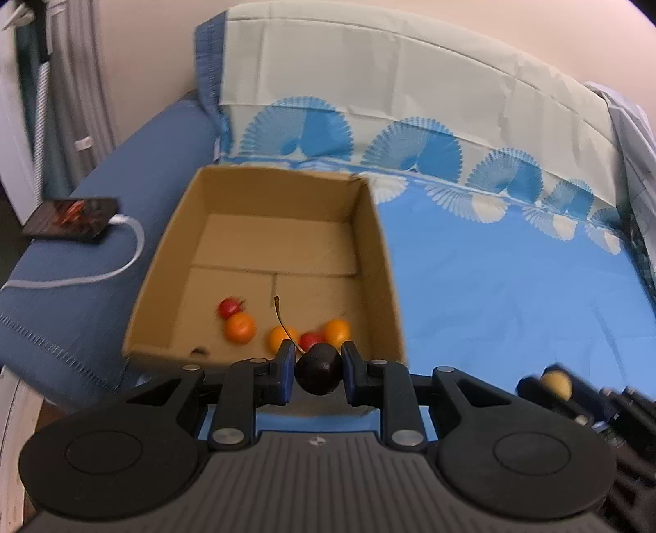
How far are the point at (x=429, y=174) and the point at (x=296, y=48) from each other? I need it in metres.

roughly 0.452 metres

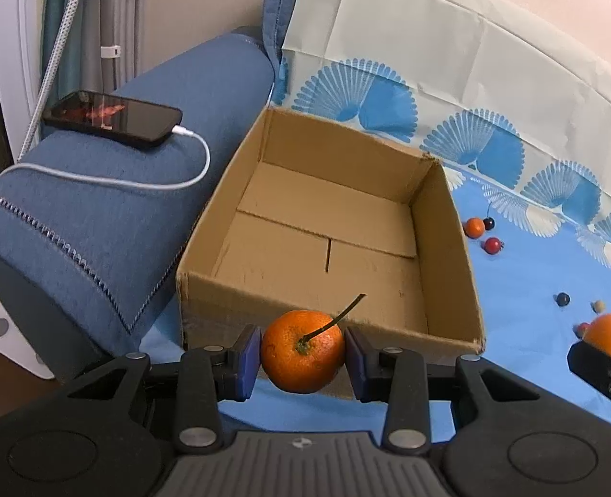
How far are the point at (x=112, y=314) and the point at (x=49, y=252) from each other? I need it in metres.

roughly 0.075 metres

